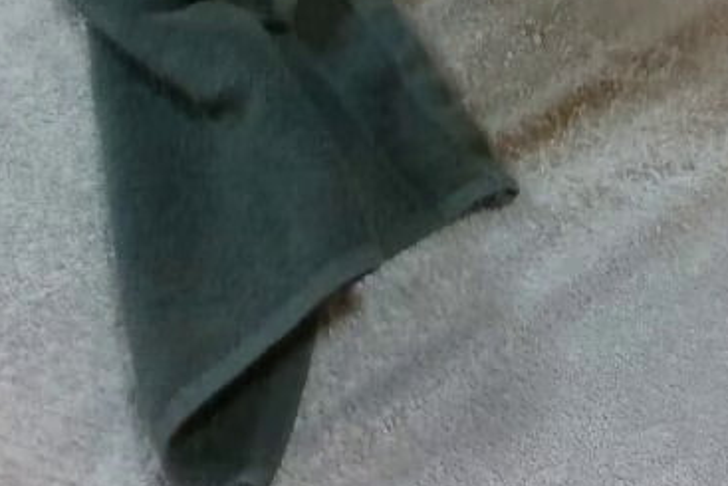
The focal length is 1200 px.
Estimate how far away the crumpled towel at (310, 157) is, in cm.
47.2
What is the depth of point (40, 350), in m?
0.41
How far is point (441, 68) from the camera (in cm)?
51.1
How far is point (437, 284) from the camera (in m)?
0.45
